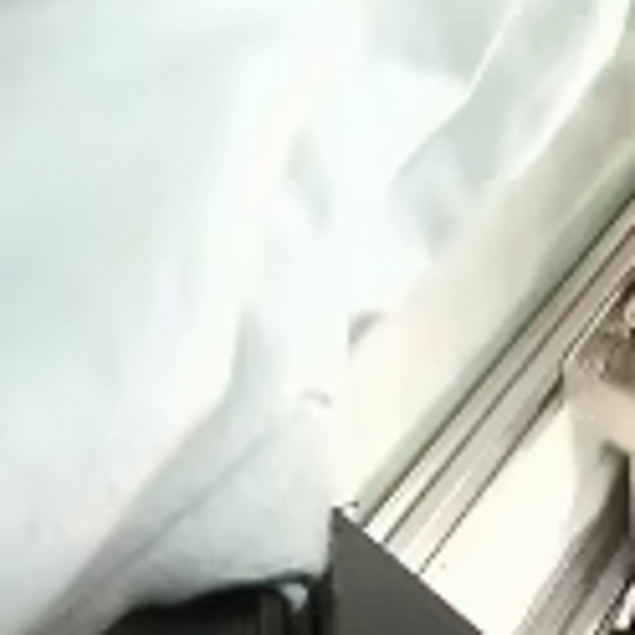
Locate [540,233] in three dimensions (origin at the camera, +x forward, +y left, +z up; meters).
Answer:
(0.354, -0.064, 0.024)

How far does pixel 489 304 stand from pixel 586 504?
0.12 m

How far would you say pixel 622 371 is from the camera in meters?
0.36

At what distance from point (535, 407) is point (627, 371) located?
0.097 feet

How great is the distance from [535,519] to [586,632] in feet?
0.29

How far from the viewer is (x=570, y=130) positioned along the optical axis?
0.35 m

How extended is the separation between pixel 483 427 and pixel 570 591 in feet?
0.41

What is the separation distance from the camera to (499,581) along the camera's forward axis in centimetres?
38.1

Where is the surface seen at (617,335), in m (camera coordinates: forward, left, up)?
(0.378, -0.092, -0.006)

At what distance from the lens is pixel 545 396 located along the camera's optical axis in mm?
362

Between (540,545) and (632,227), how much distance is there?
4.24 inches

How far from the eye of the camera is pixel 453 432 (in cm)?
33.3

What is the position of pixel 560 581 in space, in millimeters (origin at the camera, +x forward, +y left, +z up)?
(429, -85, -93)

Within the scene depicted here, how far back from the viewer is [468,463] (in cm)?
33.4

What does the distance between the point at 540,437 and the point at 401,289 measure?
0.10m

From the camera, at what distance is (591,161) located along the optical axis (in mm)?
373

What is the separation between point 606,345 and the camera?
372 mm

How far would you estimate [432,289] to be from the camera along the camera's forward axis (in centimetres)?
30.8
